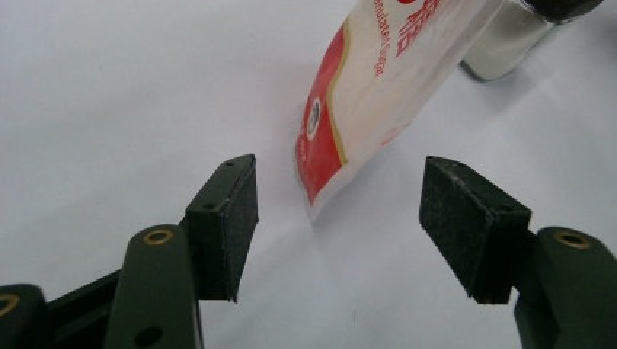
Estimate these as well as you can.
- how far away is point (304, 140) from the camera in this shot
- Around 0.165 meters.
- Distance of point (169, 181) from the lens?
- About 0.167 meters.
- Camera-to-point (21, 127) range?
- About 0.159 meters from the camera.
